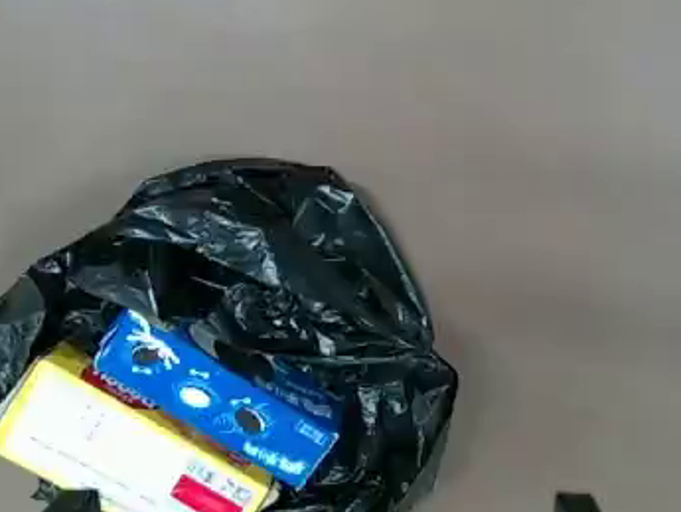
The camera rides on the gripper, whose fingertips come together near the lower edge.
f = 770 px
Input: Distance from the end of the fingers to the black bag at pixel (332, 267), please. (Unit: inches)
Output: About 13.5 inches
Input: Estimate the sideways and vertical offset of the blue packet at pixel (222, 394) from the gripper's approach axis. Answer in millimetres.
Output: 105 millimetres to the left, then 96 millimetres down
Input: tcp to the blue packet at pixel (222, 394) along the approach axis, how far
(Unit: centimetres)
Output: About 37.9 centimetres
